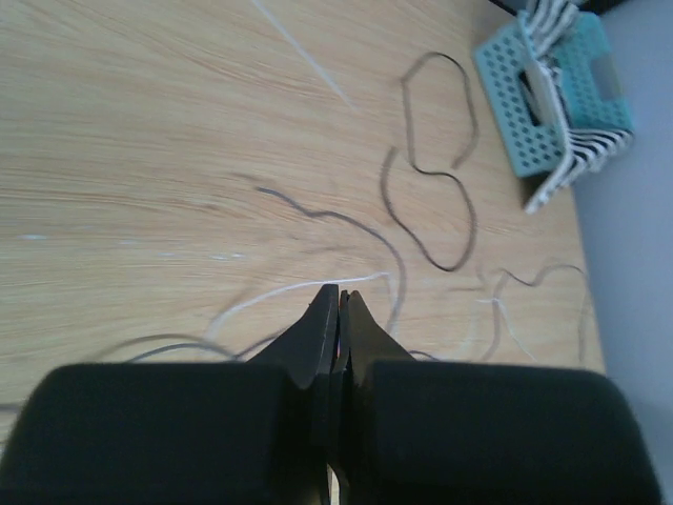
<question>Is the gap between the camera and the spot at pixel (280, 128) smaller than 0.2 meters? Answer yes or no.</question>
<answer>No.</answer>
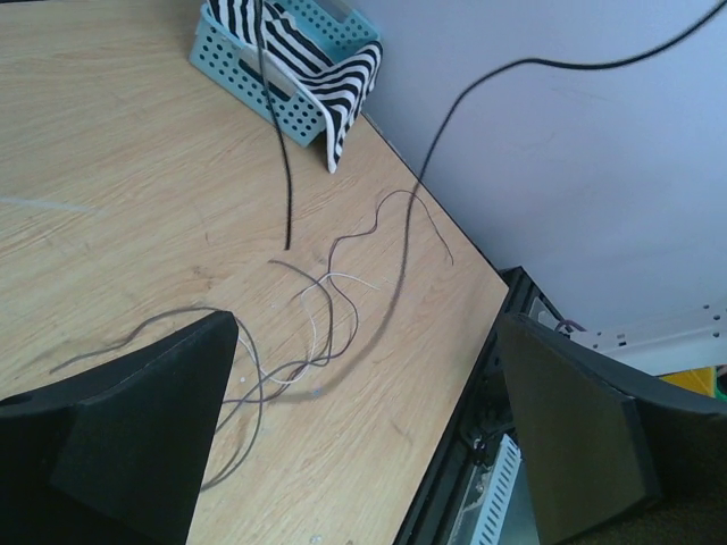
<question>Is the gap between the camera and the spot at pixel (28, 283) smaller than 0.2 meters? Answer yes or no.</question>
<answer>No.</answer>
